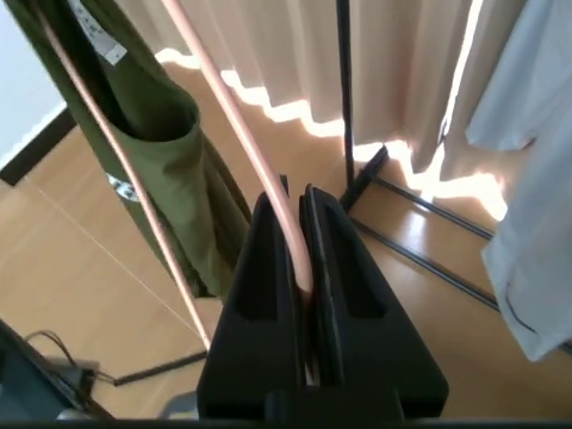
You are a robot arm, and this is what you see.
**Of the two, pixel (x=29, y=193) and pixel (x=442, y=242), which is closest to the camera?**
pixel (x=442, y=242)

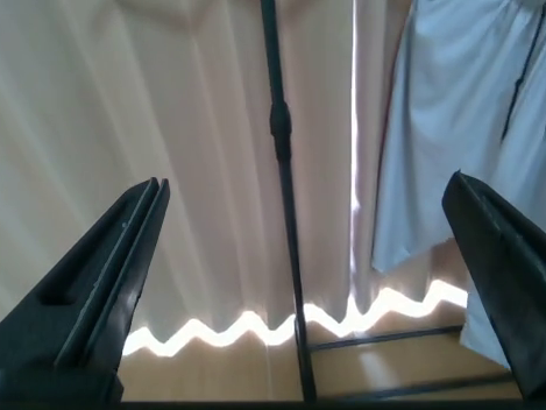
**Of the two, pixel (x=188, y=251) and pixel (x=348, y=50), which is closest to the camera?**
pixel (x=348, y=50)

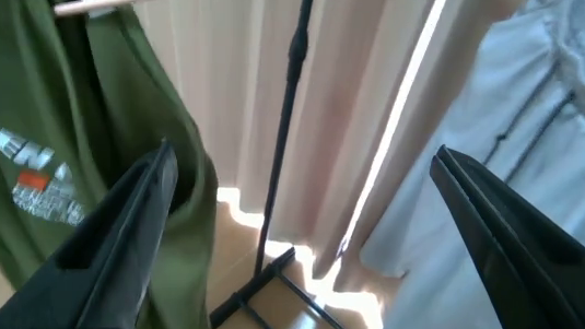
**Of the two, pixel (x=439, y=314) and pixel (x=304, y=282), which is closest to the camera?**
pixel (x=439, y=314)

